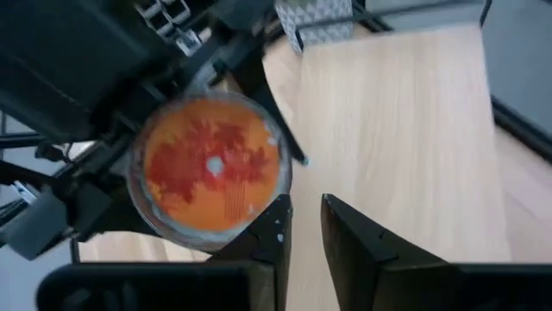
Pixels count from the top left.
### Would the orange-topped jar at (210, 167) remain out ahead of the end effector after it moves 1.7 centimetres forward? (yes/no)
yes

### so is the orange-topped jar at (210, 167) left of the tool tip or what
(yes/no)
yes

